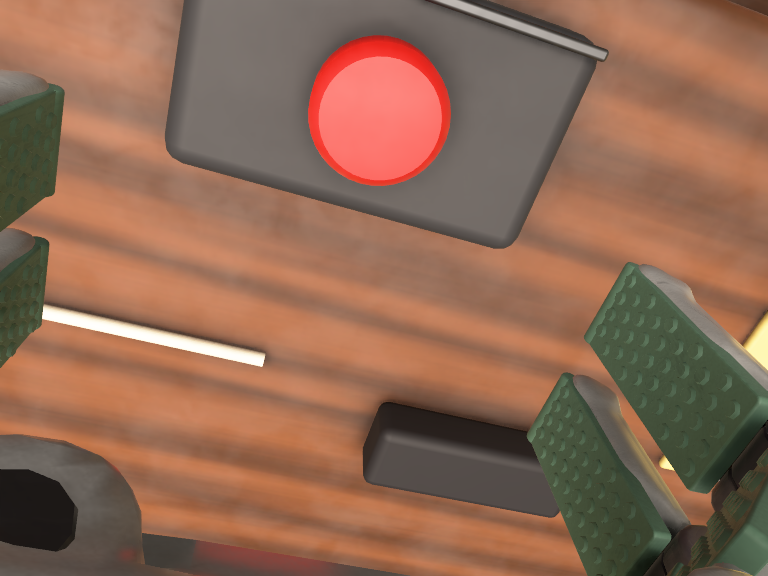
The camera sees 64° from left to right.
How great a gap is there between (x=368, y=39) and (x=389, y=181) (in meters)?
0.06

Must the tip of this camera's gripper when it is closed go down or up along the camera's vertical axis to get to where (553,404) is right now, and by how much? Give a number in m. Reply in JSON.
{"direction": "down", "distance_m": 0.026}

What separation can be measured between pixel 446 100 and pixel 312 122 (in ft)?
0.20

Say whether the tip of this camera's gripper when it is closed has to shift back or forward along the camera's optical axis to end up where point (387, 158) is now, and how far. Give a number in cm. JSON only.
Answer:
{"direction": "forward", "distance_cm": 15.6}

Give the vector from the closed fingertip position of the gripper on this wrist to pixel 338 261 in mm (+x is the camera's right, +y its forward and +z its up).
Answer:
(-20, 271, 18)

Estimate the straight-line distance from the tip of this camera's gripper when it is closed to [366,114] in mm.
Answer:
165

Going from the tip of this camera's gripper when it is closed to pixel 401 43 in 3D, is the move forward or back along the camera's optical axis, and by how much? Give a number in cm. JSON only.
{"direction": "forward", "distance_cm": 14.5}

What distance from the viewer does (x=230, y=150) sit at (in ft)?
1.02

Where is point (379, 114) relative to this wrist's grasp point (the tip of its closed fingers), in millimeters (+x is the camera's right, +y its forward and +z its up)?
(8, 146, 78)

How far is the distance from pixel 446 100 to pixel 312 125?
2.45 inches

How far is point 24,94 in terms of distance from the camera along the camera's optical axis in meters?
0.10

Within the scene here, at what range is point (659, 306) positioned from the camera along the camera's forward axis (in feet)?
0.38

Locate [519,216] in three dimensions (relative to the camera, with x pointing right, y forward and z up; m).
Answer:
(0.074, 0.336, 0.039)

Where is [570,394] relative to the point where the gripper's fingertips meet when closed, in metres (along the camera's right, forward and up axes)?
(0.052, 0.009, -0.023)

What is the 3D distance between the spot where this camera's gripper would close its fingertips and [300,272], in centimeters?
27.8

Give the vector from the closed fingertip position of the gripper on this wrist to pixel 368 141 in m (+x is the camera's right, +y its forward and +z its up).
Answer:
(0.003, 0.152, 0.068)

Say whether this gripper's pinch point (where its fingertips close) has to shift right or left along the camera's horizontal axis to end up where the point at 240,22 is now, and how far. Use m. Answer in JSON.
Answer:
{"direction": "left", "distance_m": 0.056}

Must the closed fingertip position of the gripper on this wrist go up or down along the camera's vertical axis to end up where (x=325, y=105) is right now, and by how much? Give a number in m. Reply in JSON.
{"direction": "up", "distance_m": 0.082}

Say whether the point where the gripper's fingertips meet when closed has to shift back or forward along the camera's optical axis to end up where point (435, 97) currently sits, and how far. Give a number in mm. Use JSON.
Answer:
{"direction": "forward", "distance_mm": 145}

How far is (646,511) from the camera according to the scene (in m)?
0.11
